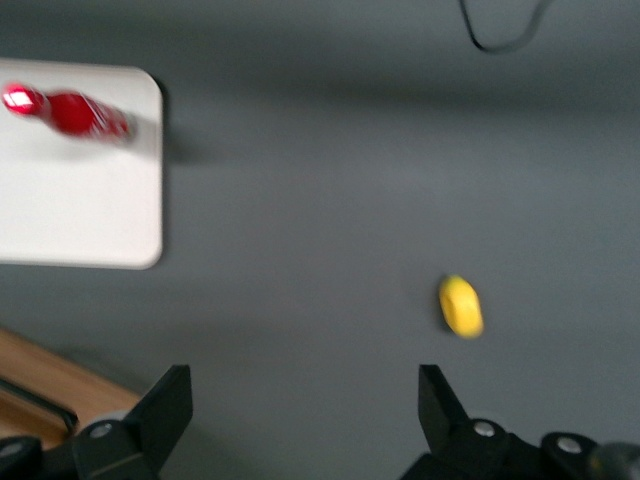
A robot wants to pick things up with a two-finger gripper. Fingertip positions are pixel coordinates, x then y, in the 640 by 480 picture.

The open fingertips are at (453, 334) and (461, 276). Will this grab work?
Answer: Yes

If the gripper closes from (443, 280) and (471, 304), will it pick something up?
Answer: No

